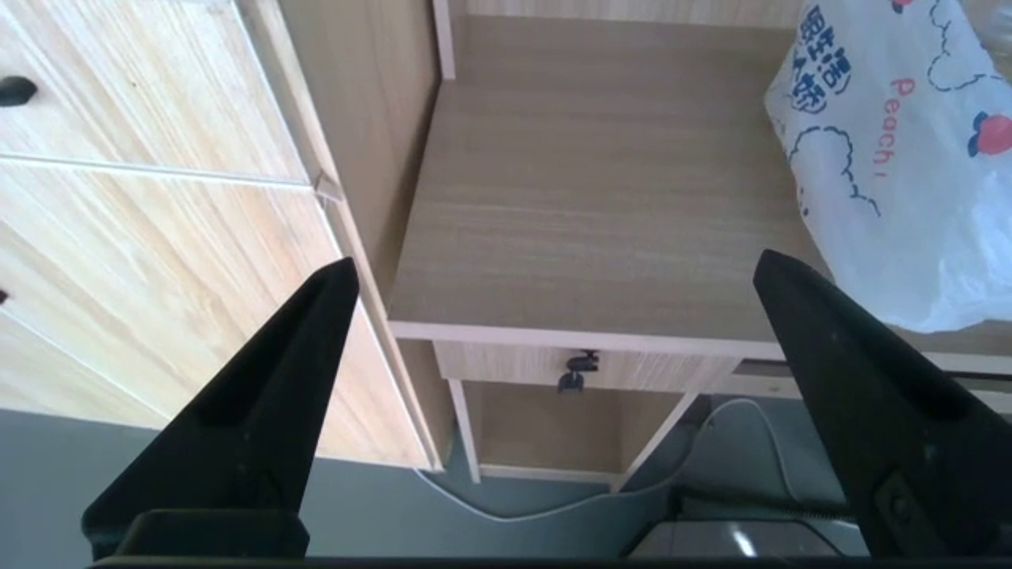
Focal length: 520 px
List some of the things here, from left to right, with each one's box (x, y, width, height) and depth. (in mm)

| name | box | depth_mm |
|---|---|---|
| light wooden cabinet | [0, 0, 452, 469] | 368 |
| light wooden cabinet | [391, 0, 621, 488] | 519 |
| white plastic bag | [765, 0, 247, 332] | 382 |

